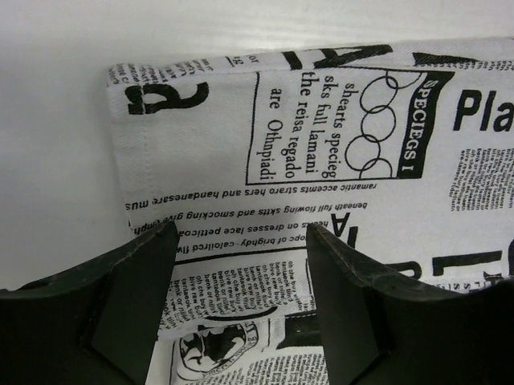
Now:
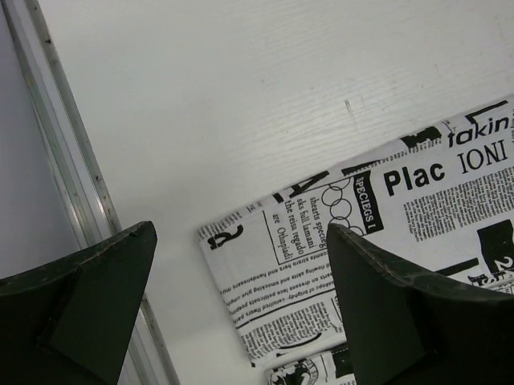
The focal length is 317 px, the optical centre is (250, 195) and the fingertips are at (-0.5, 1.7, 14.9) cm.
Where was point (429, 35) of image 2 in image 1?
out of view
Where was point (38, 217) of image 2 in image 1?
out of view
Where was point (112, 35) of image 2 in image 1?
out of view
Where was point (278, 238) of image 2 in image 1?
[263, 138]
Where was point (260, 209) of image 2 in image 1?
[253, 67]
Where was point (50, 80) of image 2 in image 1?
out of view
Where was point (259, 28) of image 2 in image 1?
out of view
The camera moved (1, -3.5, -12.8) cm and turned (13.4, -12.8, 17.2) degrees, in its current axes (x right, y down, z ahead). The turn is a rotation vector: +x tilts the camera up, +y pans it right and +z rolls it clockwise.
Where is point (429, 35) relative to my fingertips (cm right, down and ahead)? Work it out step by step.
In image 1: out of view, so can't triangulate
Depth ~ 27.1 cm
Right of the camera ~ 15.5 cm
Down from the camera ~ -13.9 cm
From the fingertips = (right, down, depth) - fingertips = (15.5, -13.9, 27.1) - (-0.5, 1.7, 14.9) = (16.0, -15.6, 12.2) cm
Between the fingers? no
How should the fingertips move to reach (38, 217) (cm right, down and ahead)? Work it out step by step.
In image 1: out of view, so can't triangulate
Depth ~ 24.4 cm
Right of the camera ~ -16.6 cm
Down from the camera ~ 1.7 cm
From the fingertips = (right, down, depth) - fingertips = (-16.6, 1.7, 24.4) - (-0.5, 1.7, 14.9) = (-16.1, 0.0, 9.5) cm
Between the fingers? no
